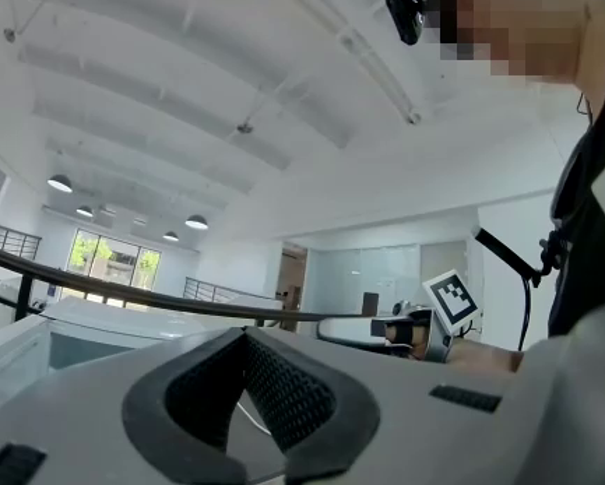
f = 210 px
I want to know how far the point at (x=90, y=150) is from the point at (x=134, y=160). I need it in m.
1.31 m.
what depth is the point at (x=372, y=49) at
I need it in m.
1.73 m.
In three-dimensional space, how far apart are the point at (x=83, y=246) and the point at (x=326, y=155) (m)?
7.67 m.
Out of the point at (x=326, y=155) and the point at (x=271, y=260), which one is the farther away?
The point at (x=271, y=260).
